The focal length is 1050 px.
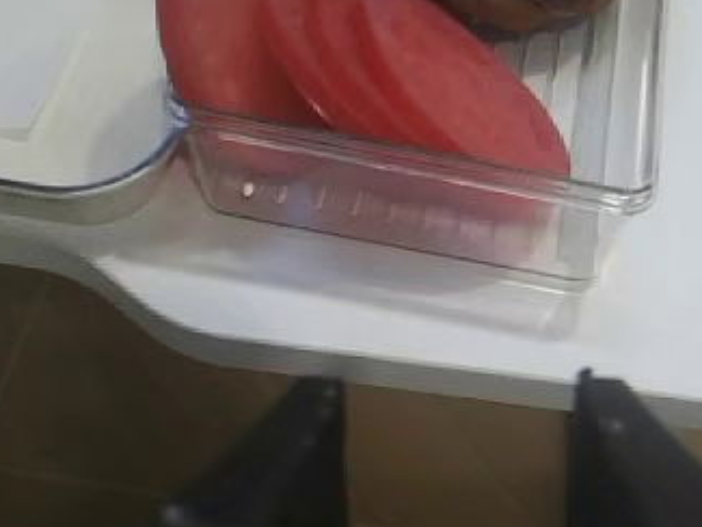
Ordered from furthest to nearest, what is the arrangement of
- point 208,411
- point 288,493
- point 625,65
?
point 208,411 → point 625,65 → point 288,493

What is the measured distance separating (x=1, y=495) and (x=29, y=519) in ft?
0.125

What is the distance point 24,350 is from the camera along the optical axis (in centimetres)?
118.2

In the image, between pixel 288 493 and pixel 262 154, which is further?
pixel 262 154

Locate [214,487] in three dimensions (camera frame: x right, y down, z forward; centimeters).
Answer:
(-1.1, 1.9, 9.1)

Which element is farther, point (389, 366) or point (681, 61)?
point (681, 61)

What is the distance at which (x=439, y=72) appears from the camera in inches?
11.72

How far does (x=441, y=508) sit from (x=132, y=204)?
814 mm

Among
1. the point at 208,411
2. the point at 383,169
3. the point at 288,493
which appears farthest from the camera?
the point at 208,411

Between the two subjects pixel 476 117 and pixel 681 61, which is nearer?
pixel 476 117

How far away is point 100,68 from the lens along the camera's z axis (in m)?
0.350

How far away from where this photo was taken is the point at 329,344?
0.296 m

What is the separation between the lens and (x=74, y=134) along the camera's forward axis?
1.103 feet

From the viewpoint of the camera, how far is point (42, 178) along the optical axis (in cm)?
31.7

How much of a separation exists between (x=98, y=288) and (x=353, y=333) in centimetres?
7.6

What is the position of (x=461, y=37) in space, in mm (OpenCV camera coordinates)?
(33, -69, 318)

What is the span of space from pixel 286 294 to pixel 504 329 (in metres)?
0.063

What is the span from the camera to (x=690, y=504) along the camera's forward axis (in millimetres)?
85

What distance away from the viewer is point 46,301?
1.217 m

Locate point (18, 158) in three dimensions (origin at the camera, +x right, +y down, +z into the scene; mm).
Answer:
(-98, -31, 327)

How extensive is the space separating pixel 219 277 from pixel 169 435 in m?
0.835

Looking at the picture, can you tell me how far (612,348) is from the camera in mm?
297

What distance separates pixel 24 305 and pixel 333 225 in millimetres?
972
